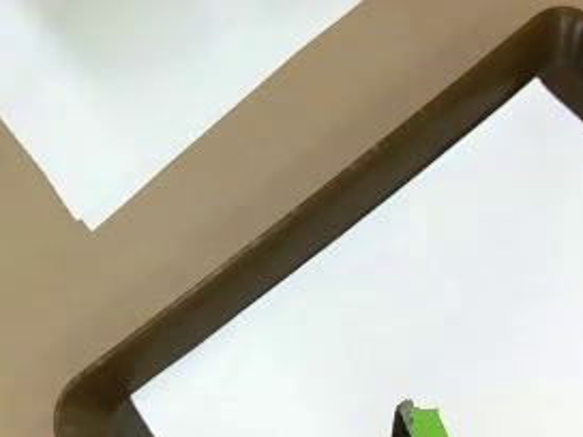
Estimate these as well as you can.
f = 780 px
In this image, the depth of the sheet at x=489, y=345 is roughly 39.5 cm.
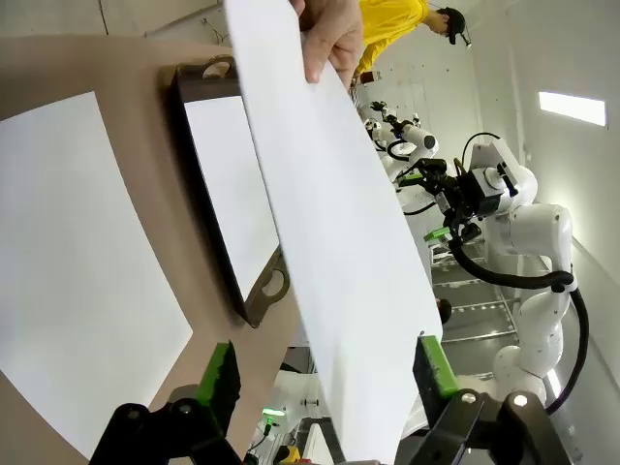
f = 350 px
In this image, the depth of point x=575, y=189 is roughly 291.3 cm.
